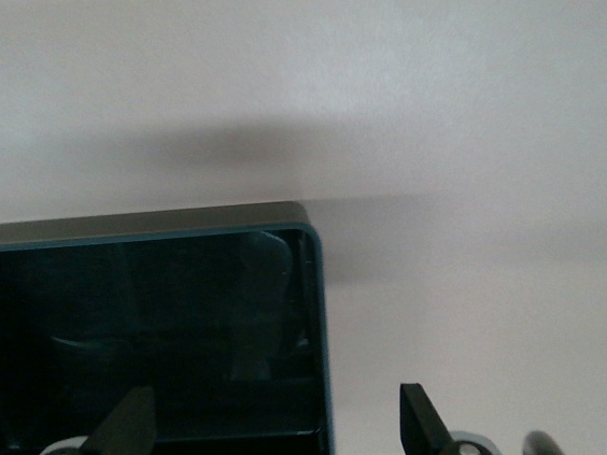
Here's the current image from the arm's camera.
distance camera to point [160, 185]	329 millimetres
distance camera to point [348, 211]	332 millimetres
distance camera to point [353, 350]	367 millimetres
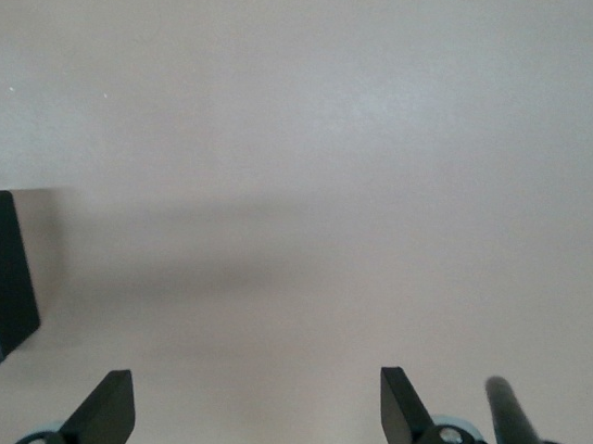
distance camera to point [474, 179]	596 millimetres
distance camera to point [376, 440]	674 millimetres
distance camera to point [450, 434]	103 millimetres
